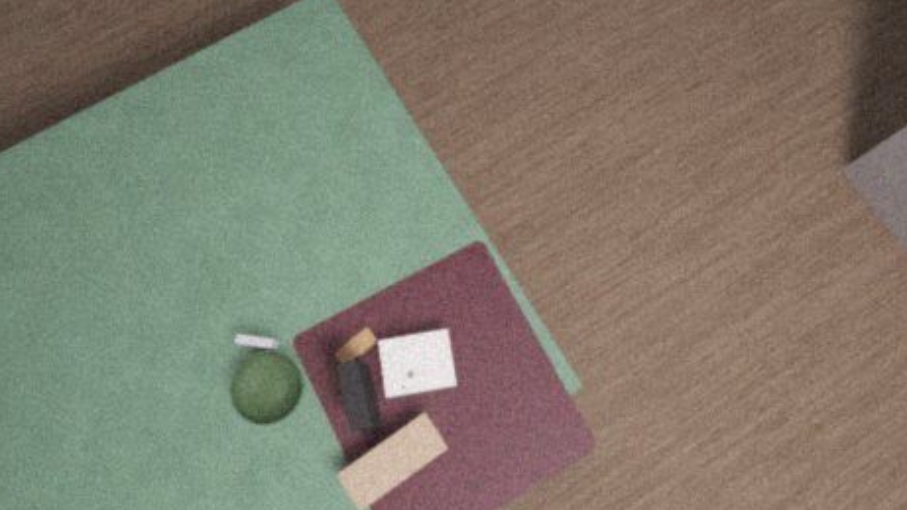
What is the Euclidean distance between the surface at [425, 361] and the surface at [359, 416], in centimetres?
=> Roughly 15.0 cm
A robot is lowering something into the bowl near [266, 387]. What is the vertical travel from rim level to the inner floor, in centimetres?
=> Roughly 2.9 cm
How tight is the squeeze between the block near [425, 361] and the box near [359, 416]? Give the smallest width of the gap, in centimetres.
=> Roughly 1.9 cm
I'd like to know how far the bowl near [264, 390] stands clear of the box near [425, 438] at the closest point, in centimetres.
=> Roughly 12.3 cm
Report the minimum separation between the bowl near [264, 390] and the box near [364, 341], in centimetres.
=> Roughly 5.9 cm
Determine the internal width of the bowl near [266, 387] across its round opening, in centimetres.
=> Roughly 11.3 cm
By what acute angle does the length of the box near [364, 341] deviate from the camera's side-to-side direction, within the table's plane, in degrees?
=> Roughly 39°
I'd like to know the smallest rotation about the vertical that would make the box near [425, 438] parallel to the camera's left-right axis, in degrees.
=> Roughly 34°
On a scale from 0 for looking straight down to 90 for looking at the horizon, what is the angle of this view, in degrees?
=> Roughly 13°
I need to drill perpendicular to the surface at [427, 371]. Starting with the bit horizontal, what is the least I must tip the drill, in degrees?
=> Roughly 90°
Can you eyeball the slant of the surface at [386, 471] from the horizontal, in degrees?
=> Roughly 0°
